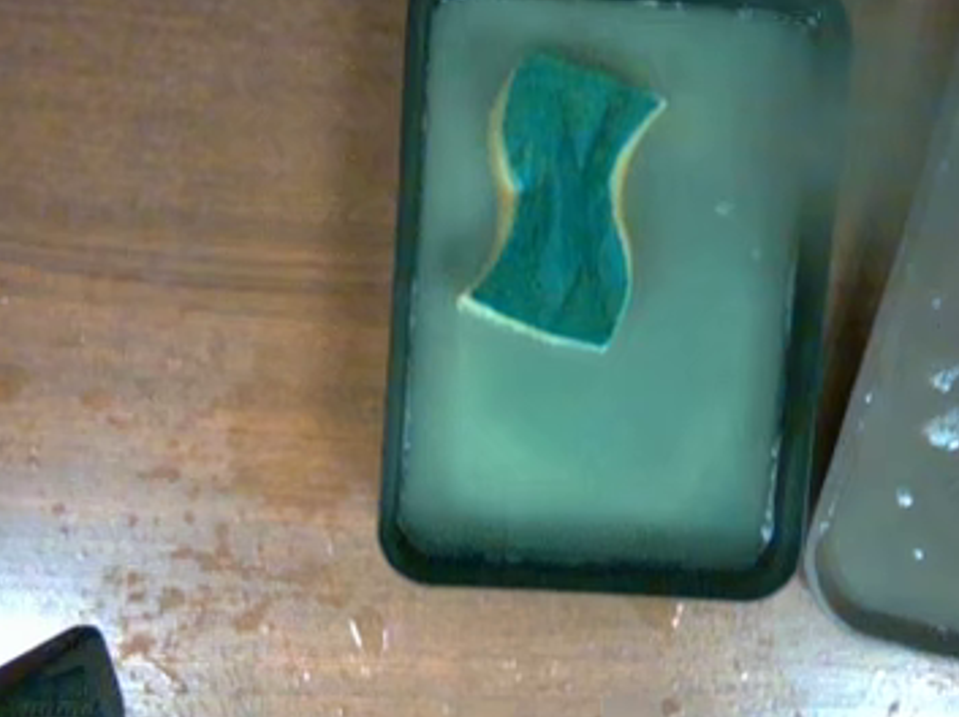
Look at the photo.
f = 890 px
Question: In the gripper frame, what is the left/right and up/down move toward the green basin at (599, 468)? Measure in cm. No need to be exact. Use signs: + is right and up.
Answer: [2, -16]

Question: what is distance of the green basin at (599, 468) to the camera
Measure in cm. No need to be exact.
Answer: 42

